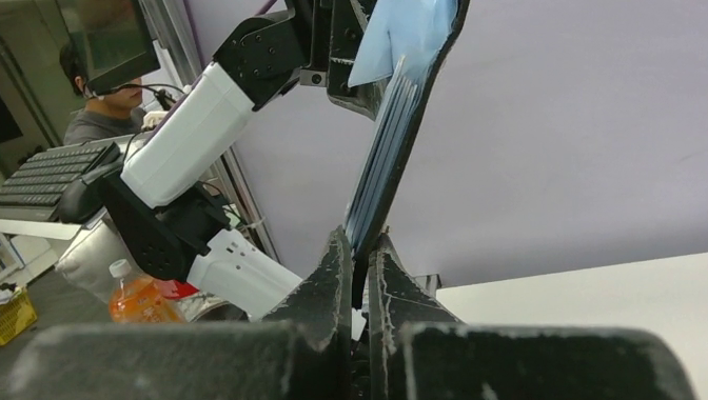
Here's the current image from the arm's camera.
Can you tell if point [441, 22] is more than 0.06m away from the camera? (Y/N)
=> Y.
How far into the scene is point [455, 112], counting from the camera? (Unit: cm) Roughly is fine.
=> 69
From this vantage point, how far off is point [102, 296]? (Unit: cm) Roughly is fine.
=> 152
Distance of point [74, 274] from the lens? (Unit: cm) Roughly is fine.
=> 146
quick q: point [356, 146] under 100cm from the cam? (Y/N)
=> Y.
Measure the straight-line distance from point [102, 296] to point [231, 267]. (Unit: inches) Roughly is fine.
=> 50
